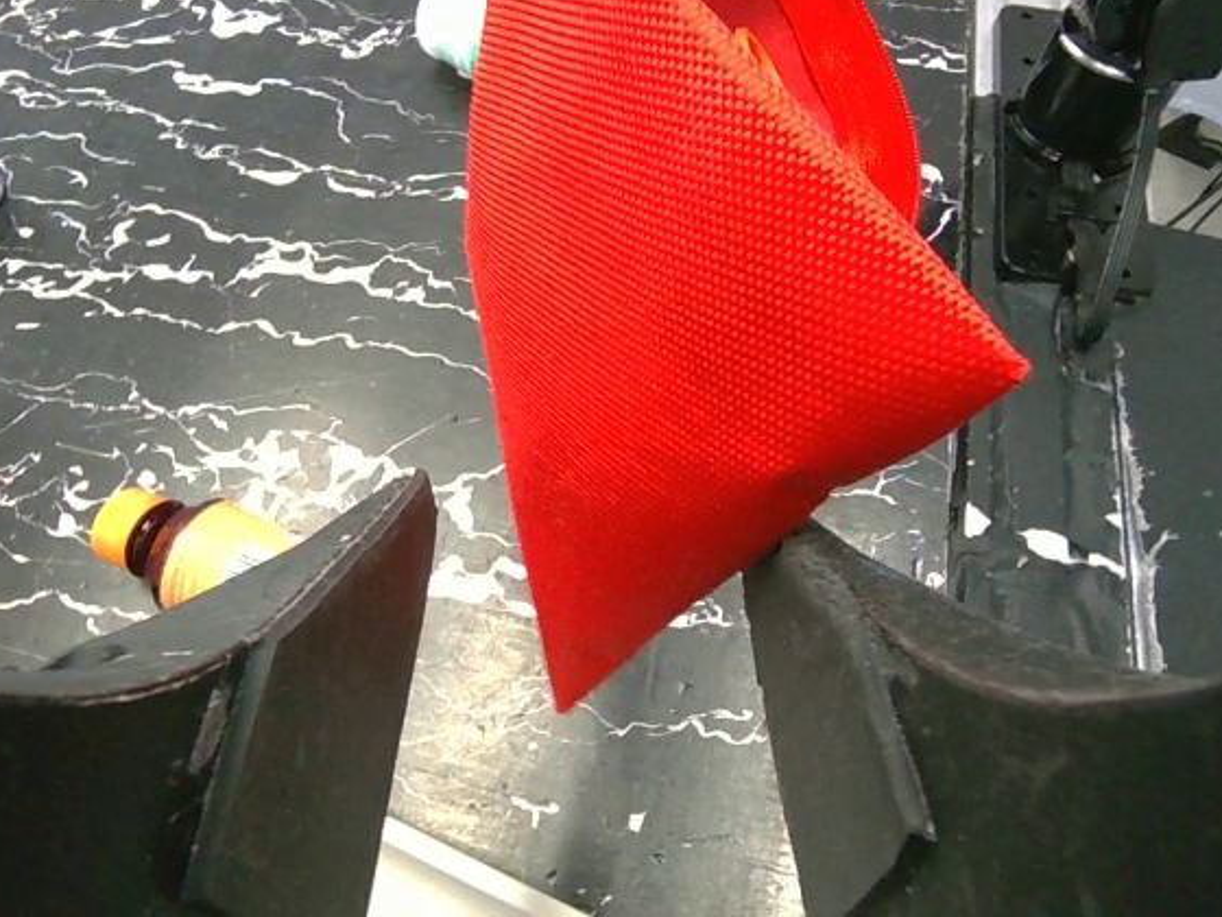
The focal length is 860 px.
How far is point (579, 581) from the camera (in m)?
0.16
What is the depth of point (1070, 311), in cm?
38.6
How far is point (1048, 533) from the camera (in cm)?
33.5
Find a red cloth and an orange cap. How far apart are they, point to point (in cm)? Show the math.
Red cloth: at (727, 328), depth ~ 10.4 cm
Orange cap: at (125, 507), depth ~ 30.3 cm
Offset across the image ~ 18.9 cm
Depth offset = 30.3 - 10.4 = 19.9 cm
Total distance = sqrt(offset across the image**2 + depth offset**2) = sqrt(18.9**2 + 19.9**2) = 27.4 cm
